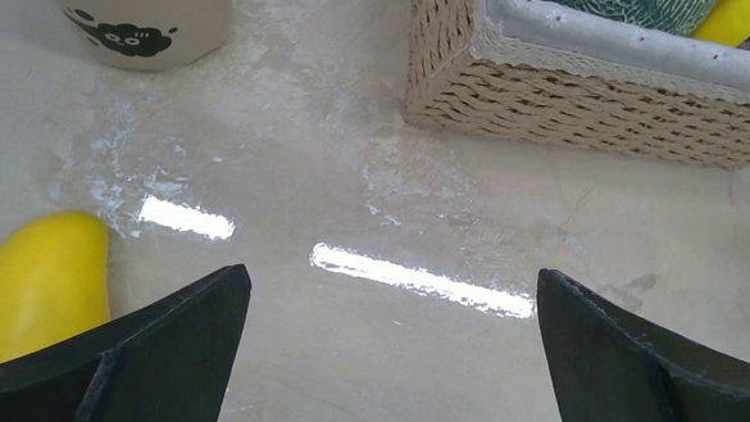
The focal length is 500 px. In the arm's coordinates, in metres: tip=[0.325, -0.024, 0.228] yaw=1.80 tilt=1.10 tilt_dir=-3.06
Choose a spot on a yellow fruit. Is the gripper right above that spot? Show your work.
Yellow fruit: at (53, 261)
Where the gripper would land: (313, 301)
Error right in the image ≈ -0.145 m
Error up in the image ≈ 0.017 m
Image right, in the arm's axes = (cos(yaw), sin(yaw)) = (cos(1.80), sin(1.80)) = (-0.227, 0.974)
Image up, in the arm's axes = (-sin(yaw), cos(yaw)) = (-0.974, -0.227)
Move = error right × image right + error up × image up = -0.145 × (-0.227, 0.974) + 0.017 × (-0.974, -0.227) = (0.016, -0.145) m
New position = tip + move = (0.325, -0.024) + (0.016, -0.145) = (0.341, -0.169) m
Length of the move = √(0.016² + (-0.145)²) = 0.146 m
Lined up (within 0.02 m)? 0.146 ≥ 0.02, so no
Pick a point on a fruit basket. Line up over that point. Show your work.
Fruit basket: at (505, 66)
Where the gripper would land: (313, 301)
Error right in the image ≈ 0.090 m
Error up in the image ≈ 0.132 m
Image right, in the arm's axes = (cos(yaw), sin(yaw)) = (cos(1.80), sin(1.80)) = (-0.227, 0.974)
Image up, in the arm's axes = (-sin(yaw), cos(yaw)) = (-0.974, -0.227)
Move = error right × image right + error up × image up = 0.090 × (-0.227, 0.974) + 0.132 × (-0.974, -0.227) = (-0.149, 0.058) m
New position = tip + move = (0.325, -0.024) + (-0.149, 0.058) = (0.176, 0.034) m
Length of the move = √((-0.149)² + 0.058²) = 0.160 m
Lined up before moving (within 0.02 m)? 0.160 ≥ 0.02, so no
